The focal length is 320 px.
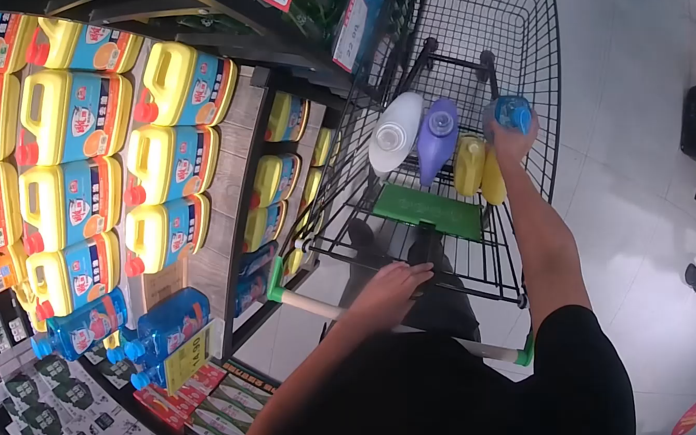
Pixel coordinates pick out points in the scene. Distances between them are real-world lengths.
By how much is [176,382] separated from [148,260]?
0.315 m

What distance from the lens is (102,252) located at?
19.26 inches

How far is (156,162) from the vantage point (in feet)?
1.592

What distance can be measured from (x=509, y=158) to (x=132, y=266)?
763mm

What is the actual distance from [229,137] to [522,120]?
0.620m

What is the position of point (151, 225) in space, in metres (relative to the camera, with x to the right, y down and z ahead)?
(-0.370, 0.018, 0.520)

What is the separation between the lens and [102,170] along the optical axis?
441 millimetres

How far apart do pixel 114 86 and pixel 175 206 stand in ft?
0.866

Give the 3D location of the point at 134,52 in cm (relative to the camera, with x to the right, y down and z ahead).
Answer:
(-38.6, -28.8, 41.8)

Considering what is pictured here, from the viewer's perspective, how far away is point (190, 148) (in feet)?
1.793

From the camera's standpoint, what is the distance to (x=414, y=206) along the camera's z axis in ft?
2.396

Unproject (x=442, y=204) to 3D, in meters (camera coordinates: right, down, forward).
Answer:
(0.221, -0.030, 0.729)

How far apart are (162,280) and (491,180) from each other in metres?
0.871

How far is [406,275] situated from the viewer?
0.524 meters

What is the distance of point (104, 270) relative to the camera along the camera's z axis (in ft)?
1.645

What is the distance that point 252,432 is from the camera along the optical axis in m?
0.377

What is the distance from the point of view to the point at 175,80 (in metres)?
0.443
